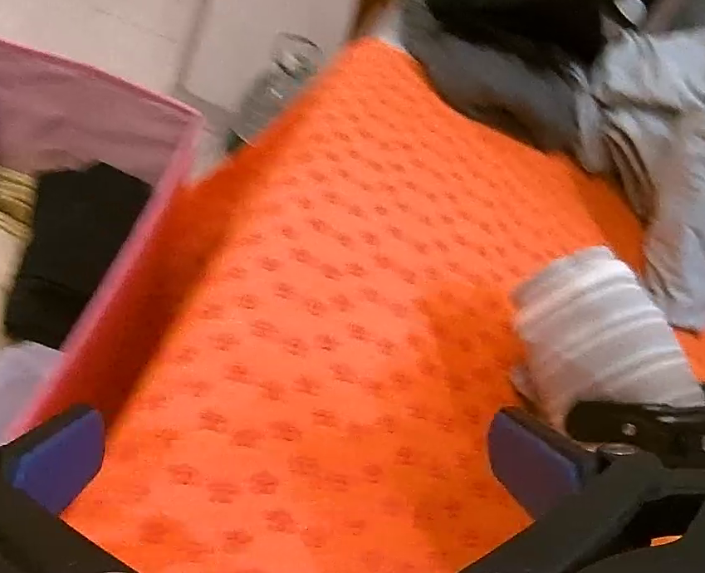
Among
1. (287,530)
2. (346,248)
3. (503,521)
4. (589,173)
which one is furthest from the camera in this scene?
(589,173)

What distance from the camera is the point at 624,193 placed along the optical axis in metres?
0.59

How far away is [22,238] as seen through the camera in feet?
2.00

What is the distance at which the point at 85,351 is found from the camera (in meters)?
0.38

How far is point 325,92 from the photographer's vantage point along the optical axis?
19.05 inches

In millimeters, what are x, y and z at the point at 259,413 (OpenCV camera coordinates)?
(-42, 58, 277)

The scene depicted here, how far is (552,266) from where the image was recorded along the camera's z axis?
0.31m

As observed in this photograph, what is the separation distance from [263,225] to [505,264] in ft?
0.57

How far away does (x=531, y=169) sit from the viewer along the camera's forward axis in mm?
527

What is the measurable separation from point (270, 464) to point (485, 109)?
0.39 meters

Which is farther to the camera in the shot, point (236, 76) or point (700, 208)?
point (236, 76)

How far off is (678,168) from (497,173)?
0.515ft

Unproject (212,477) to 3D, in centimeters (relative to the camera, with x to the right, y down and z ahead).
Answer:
(-5.7, 8.1, 24.8)

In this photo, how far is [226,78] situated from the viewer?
1.45 m

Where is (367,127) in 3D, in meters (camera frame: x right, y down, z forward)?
(0.012, -0.119, 0.457)

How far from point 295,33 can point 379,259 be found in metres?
1.12

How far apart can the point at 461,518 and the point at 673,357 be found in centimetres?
12.9

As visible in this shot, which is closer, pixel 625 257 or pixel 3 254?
pixel 625 257

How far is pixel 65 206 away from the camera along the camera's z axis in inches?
22.52

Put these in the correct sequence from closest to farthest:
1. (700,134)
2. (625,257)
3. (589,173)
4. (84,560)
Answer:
1. (84,560)
2. (700,134)
3. (625,257)
4. (589,173)

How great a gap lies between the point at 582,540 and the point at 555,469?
0.112ft

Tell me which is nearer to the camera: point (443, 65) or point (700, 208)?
point (700, 208)

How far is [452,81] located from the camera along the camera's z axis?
527 mm
